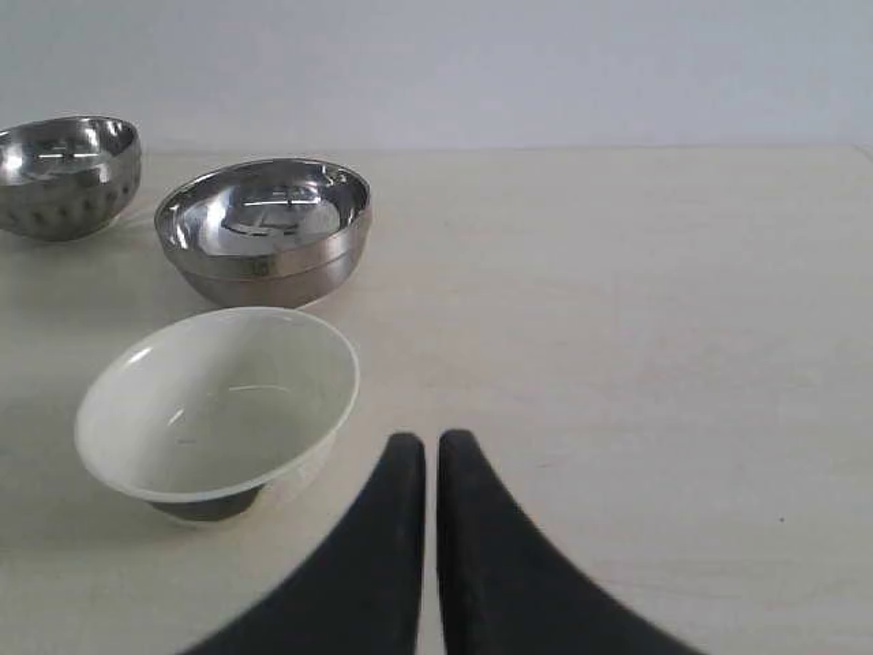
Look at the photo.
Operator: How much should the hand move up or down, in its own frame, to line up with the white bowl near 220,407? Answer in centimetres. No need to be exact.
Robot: In the end effector's frame, the vertical correction needed to align with the white bowl near 220,407 is 12 cm down.
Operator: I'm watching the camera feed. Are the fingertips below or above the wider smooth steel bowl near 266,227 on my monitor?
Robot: In the image, the fingertips are below the wider smooth steel bowl near 266,227.
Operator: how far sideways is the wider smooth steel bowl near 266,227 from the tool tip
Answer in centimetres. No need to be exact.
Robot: Seen from the wrist camera, the wider smooth steel bowl near 266,227 is offset from the fingertips by 12 cm to the left.
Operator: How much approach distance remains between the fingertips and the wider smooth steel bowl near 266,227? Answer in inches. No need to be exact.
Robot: Looking down the gripper's axis, the fingertips are behind the wider smooth steel bowl near 266,227 by 15 in.
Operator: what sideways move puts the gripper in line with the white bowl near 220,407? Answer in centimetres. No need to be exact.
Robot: The off-center distance of the white bowl near 220,407 from the gripper centerline is 12 cm to the left.
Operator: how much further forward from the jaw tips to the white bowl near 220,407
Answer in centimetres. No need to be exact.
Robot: In the pointing direction, the distance still to close between the jaws and the white bowl near 220,407 is 24 cm.
